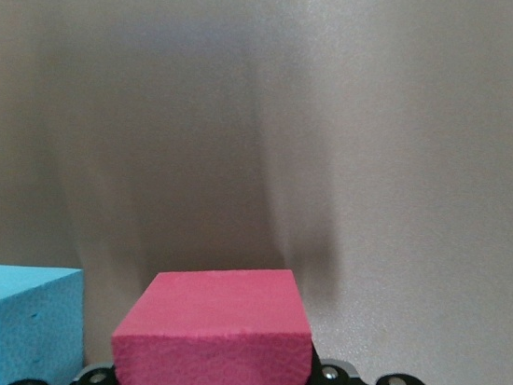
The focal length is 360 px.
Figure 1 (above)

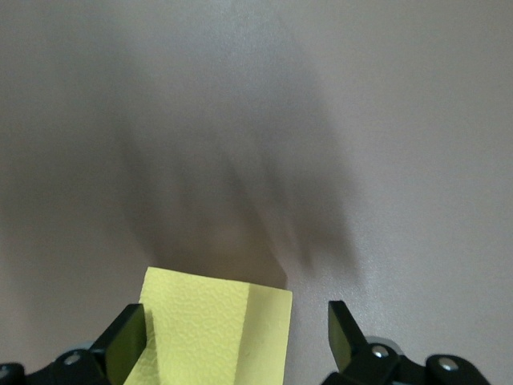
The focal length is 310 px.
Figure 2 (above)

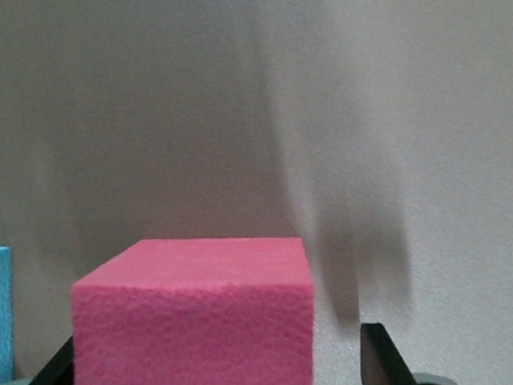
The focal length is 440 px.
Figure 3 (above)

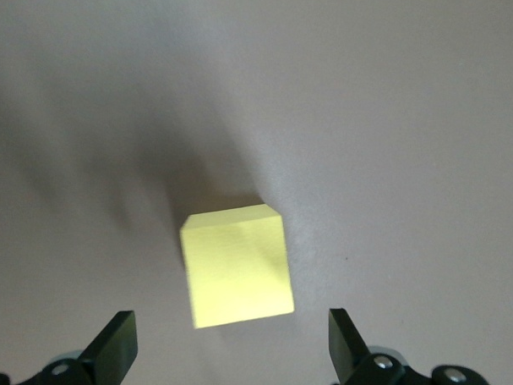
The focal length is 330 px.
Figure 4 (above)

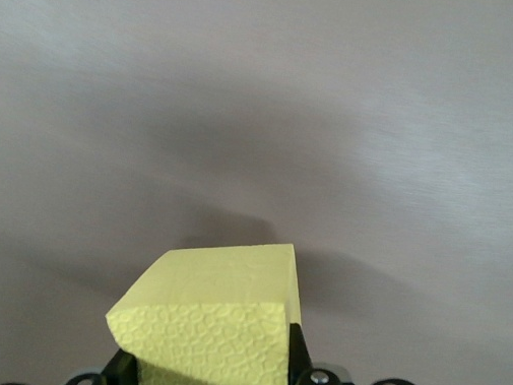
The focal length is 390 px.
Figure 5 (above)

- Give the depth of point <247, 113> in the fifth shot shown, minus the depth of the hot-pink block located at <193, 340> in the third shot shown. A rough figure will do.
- 103 mm
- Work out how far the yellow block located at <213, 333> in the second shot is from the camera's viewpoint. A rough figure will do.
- about 142 mm
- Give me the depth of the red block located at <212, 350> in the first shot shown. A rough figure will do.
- about 103 mm
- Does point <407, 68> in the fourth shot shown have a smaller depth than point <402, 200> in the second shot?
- no
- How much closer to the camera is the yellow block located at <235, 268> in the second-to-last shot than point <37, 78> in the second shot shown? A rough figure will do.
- 30 mm
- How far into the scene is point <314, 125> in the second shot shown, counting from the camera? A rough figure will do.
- about 201 mm
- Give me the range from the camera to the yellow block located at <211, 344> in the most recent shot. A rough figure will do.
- about 120 mm
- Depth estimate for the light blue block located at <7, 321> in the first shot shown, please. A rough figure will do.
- about 128 mm
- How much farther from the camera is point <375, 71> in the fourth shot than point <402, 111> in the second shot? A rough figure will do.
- 58 mm
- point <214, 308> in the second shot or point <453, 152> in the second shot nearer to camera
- point <214, 308> in the second shot
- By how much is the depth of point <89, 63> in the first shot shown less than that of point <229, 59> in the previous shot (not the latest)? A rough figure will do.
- 60 mm
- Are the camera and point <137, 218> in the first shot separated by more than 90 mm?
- yes
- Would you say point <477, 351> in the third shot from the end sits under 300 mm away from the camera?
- yes
